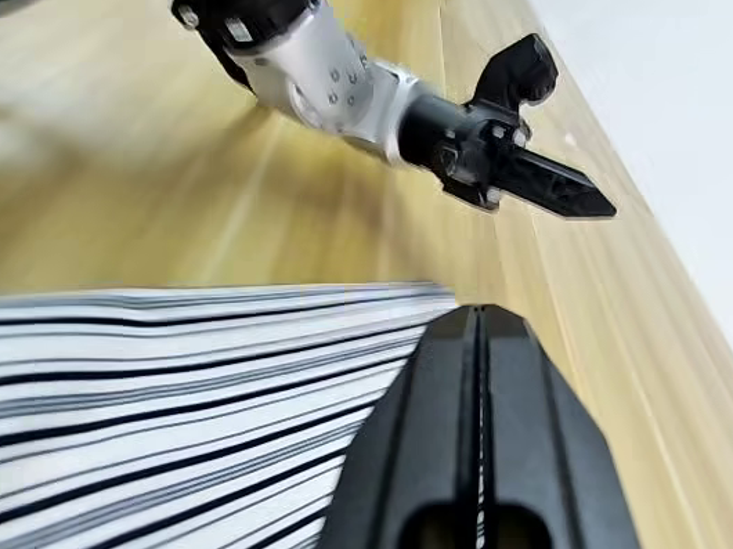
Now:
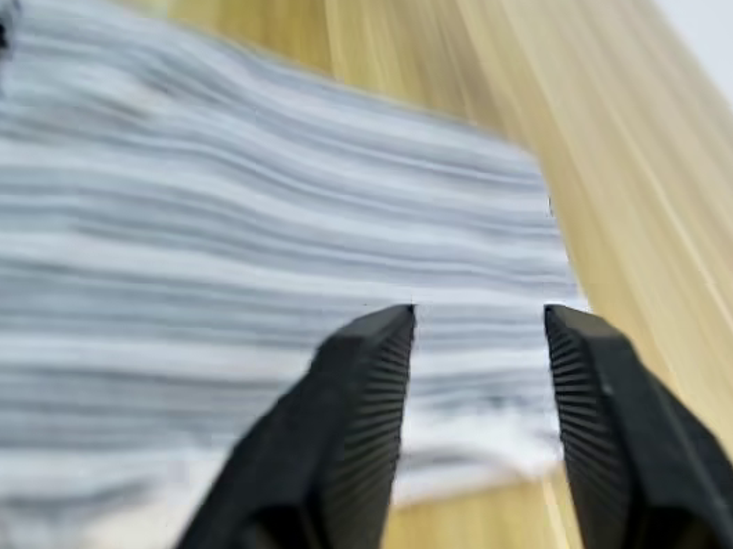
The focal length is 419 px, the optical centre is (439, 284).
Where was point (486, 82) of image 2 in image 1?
hidden
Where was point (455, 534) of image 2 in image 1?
out of view
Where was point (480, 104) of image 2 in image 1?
hidden
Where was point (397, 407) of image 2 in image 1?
on the gripper
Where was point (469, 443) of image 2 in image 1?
out of view
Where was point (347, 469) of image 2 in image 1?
on the gripper
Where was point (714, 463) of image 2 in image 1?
on the gripper
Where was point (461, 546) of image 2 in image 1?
out of view
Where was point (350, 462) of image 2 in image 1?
on the gripper
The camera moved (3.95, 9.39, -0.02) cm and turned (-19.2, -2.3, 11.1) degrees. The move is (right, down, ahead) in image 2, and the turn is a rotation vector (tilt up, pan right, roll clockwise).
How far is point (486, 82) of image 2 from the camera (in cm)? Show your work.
In image 1: hidden, so can't triangulate
Depth ≈ 36.6 cm
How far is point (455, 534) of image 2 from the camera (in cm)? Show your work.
In image 1: out of view, so can't triangulate
Depth ≈ 17.5 cm
